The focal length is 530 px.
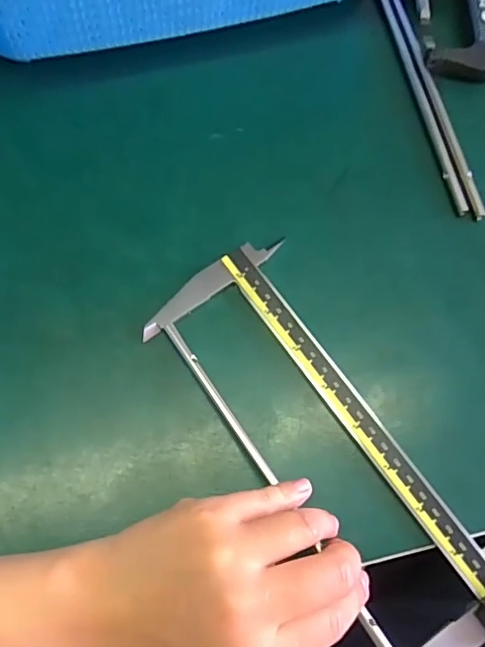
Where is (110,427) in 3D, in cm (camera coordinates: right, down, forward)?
(-6.9, 5.5, 26.9)

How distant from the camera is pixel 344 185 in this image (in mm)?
322

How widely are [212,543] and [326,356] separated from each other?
0.127 m

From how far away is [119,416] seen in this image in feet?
0.890

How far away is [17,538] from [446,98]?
1.146 ft

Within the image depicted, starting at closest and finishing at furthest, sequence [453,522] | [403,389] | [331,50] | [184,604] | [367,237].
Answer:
[184,604]
[453,522]
[403,389]
[367,237]
[331,50]

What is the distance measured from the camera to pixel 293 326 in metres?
0.289

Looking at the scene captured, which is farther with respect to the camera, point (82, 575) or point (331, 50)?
point (331, 50)

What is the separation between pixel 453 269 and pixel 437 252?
13 millimetres

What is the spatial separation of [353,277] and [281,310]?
0.045 m

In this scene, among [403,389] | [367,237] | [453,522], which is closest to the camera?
[453,522]

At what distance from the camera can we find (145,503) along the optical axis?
25.5 cm

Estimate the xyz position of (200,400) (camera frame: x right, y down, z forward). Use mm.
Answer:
(-22, 41, 274)

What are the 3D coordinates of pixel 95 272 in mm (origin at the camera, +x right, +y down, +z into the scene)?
(-82, -27, 298)

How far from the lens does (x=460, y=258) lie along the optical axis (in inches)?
12.26

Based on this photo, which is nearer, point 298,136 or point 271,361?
point 271,361

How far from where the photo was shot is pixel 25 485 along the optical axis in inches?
10.00

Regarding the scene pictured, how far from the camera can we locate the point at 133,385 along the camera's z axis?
0.277 m

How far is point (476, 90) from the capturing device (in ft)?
1.158

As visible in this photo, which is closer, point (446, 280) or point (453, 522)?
point (453, 522)

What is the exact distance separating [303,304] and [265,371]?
4.3 centimetres

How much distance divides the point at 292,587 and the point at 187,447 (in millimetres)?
100

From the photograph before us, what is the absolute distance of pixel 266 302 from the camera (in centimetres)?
29.3
